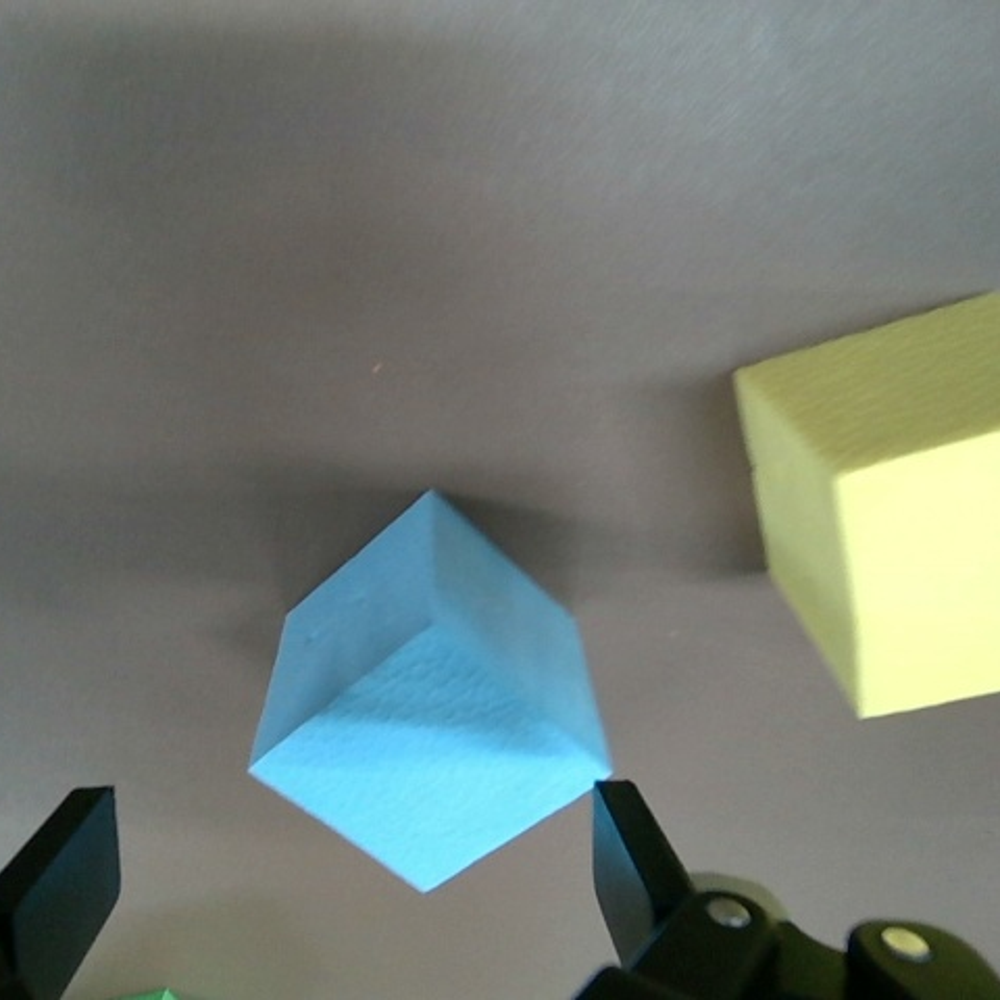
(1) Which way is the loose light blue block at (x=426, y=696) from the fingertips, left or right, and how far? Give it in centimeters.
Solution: Right: 1.4 cm
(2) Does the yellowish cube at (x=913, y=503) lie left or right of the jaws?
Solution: Right
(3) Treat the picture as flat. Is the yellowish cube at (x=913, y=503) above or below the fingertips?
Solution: Above
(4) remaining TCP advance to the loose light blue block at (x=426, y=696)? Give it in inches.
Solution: 0.4 in
